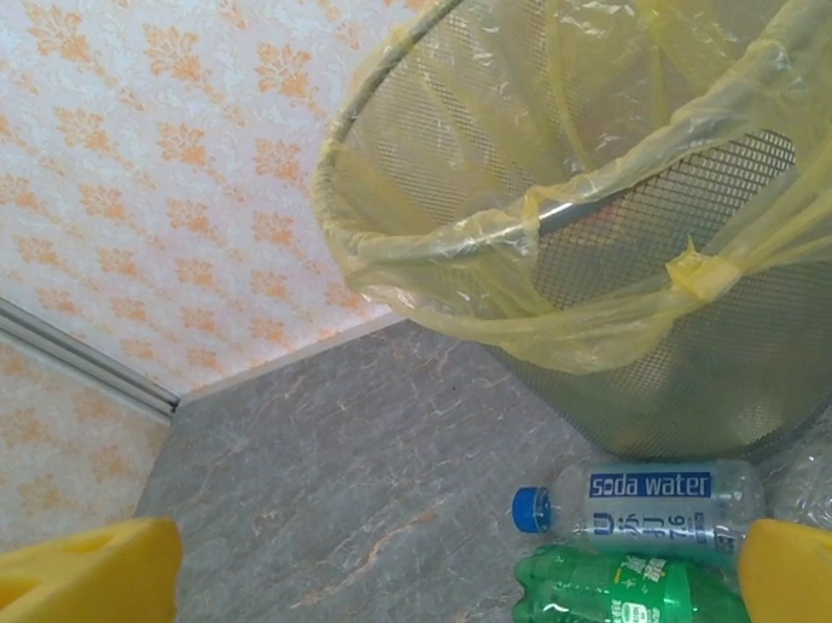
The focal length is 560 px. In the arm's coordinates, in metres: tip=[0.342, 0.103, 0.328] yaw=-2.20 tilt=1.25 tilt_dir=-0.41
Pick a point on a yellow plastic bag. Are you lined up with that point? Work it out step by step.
Yellow plastic bag: at (580, 339)
Where the gripper would land if lowered straight down: below the image
Gap right in the image ≈ 0.002 m
Gap up in the image ≈ 0.104 m
Image right, in the arm's axes = (cos(yaw), sin(yaw)) = (cos(-2.20), sin(-2.20)) = (-0.589, -0.808)
Image up, in the arm's axes = (-sin(yaw), cos(yaw)) = (0.808, -0.589)
Move = gap right × image right + gap up × image up = 0.002 × (-0.589, -0.808) + 0.104 × (0.808, -0.589) = (0.083, -0.063) m
Target = tip + move = (0.342, 0.103) + (0.083, -0.063) = (0.425, 0.040) m
Distance to move = √(0.083² + (-0.063)²) = 0.104 m
Lined up (within 0.02 m)? 0.104 ≥ 0.02, so no
